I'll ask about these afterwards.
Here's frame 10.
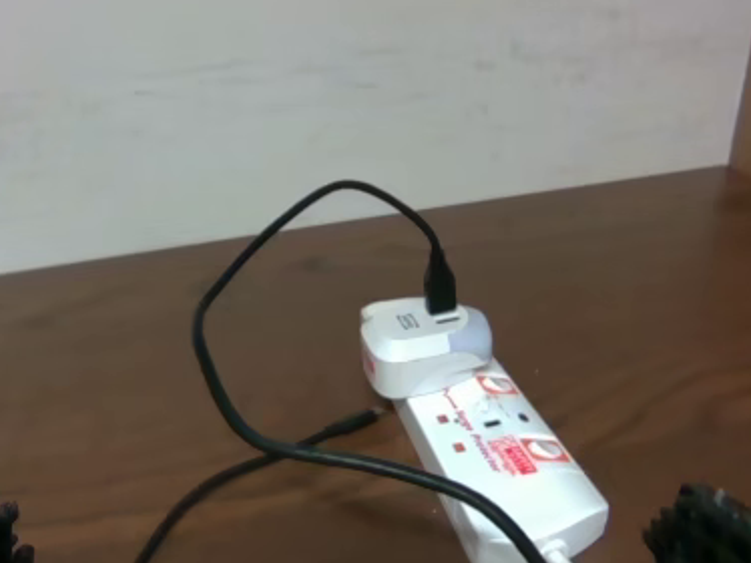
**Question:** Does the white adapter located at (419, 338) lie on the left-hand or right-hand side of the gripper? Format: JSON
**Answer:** {"estimate": "right"}

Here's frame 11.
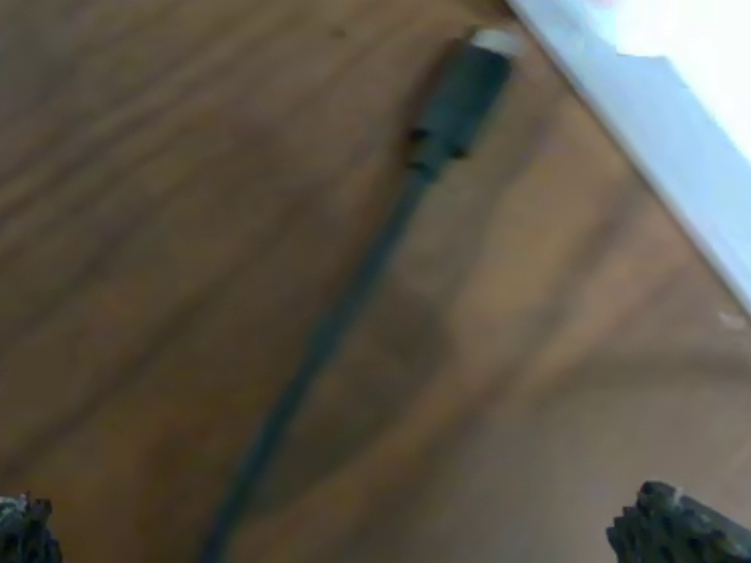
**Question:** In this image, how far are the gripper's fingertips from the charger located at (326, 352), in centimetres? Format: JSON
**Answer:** {"estimate_cm": 3.8}

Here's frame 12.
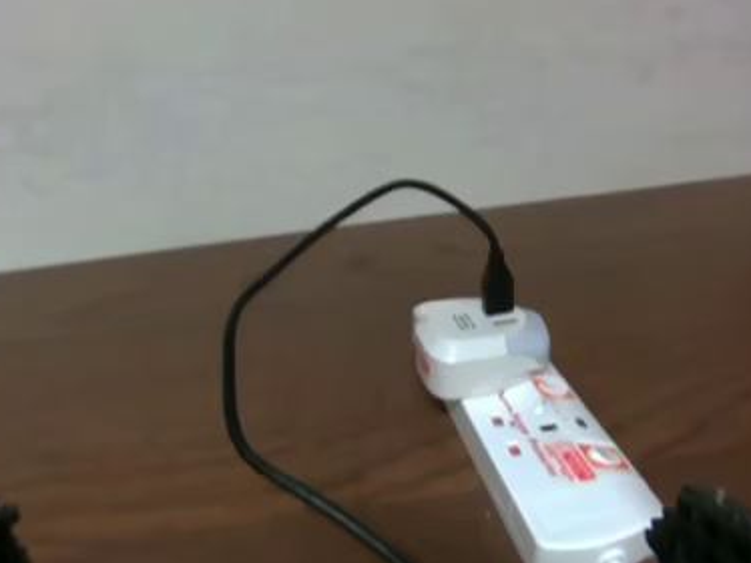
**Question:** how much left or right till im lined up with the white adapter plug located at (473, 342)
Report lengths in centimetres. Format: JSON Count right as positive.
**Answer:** {"right_cm": 7.7}

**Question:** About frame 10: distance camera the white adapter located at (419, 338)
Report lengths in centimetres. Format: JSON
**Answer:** {"estimate_cm": 34.0}

